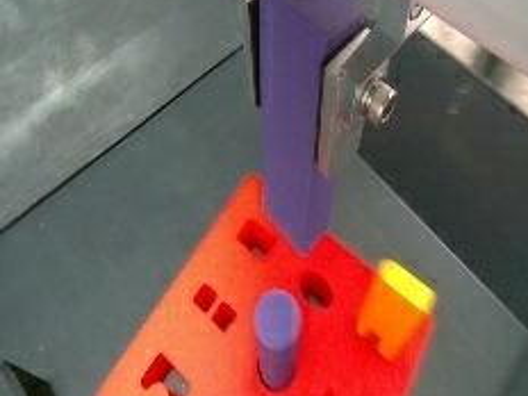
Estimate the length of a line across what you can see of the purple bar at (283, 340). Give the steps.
Real size ≈ 2.7 cm
Opposite edges: (258, 340), (297, 340)
Size in the image = 297 - 258 = 39 px
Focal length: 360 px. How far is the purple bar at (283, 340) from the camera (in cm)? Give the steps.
Depth = focal length * real size / size in the image = 360 * 2.7 / 39 = 24.9 cm
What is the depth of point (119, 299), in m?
0.406
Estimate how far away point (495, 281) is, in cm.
40.6
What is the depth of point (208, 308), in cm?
37.7
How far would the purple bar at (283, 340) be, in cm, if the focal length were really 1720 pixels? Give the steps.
Depth = focal length * real size / size in the image = 1720 * 2.7 / 39 = 119.1 cm
